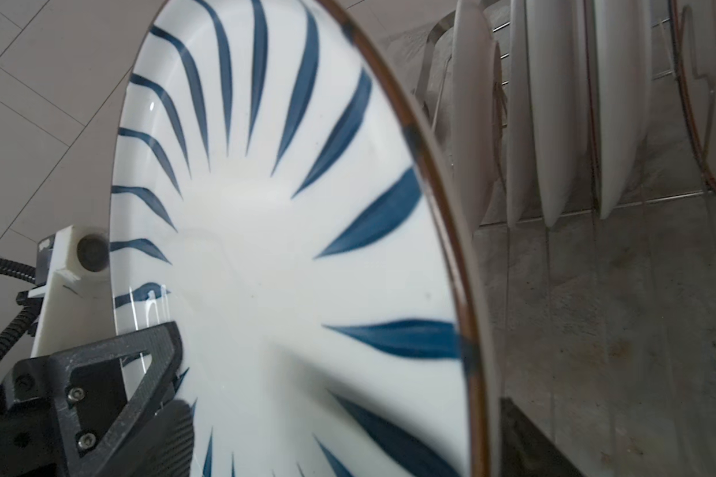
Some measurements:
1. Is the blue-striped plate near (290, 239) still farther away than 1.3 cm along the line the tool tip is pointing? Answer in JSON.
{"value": true}
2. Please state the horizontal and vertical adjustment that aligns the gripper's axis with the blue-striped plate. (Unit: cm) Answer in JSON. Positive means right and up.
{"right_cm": -1, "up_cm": 3}
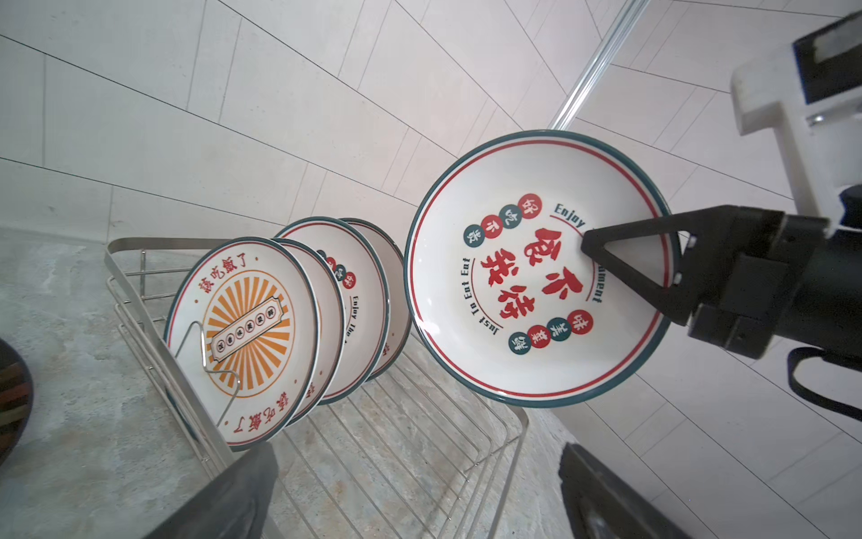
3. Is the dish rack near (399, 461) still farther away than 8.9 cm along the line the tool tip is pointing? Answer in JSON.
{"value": true}
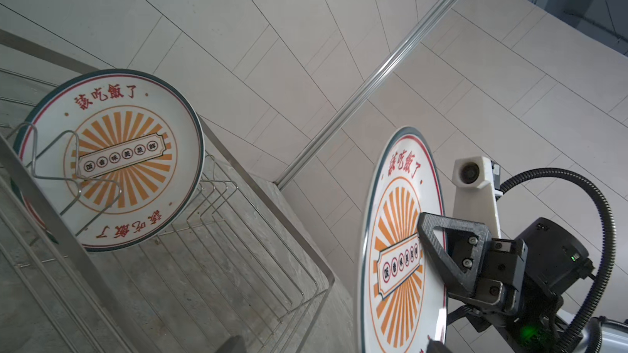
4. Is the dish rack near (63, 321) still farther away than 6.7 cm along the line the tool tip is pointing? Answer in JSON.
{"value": true}
